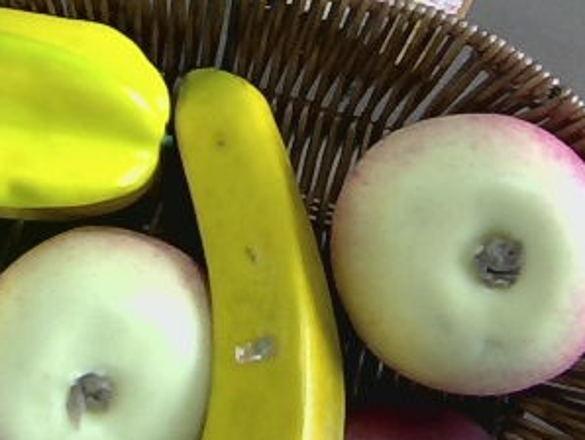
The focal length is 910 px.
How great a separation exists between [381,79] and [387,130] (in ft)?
0.071

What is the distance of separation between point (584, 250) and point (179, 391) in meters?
0.112

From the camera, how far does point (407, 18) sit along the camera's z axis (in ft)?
0.936

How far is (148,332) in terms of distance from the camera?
0.245 metres

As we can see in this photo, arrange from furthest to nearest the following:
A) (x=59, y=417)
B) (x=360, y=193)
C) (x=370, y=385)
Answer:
(x=370, y=385) → (x=360, y=193) → (x=59, y=417)

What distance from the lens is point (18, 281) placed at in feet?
0.817

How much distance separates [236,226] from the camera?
0.261 meters

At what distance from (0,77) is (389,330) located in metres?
0.130

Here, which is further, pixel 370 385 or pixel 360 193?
pixel 370 385

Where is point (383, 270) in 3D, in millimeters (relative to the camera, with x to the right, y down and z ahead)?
(24, 13, 252)

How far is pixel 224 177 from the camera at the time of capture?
26.9 cm

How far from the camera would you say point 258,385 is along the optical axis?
0.241 metres

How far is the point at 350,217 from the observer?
26.3 cm

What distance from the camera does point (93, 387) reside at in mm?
242

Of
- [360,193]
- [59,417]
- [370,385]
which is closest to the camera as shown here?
[59,417]

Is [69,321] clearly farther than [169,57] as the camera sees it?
No

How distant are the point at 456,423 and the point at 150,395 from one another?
0.093 meters

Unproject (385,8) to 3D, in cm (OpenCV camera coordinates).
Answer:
(2.9, -6.6, 28.4)

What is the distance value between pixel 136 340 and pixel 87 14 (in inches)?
4.70

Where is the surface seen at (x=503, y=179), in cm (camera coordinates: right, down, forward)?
(5.6, -1.1, 24.6)

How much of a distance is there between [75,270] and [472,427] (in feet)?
0.412

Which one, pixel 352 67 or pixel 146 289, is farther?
pixel 352 67

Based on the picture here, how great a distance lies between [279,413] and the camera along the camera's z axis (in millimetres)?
237
